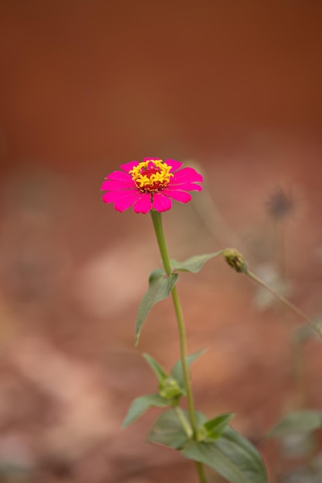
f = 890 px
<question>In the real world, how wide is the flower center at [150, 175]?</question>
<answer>~2.0 centimetres</answer>
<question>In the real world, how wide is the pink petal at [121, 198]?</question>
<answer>~1.0 centimetres</answer>
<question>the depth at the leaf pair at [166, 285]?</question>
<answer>~44.3 centimetres</answer>
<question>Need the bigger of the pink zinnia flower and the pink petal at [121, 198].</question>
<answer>The pink zinnia flower</answer>
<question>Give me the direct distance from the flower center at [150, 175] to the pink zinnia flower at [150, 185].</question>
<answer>~0.7 centimetres</answer>
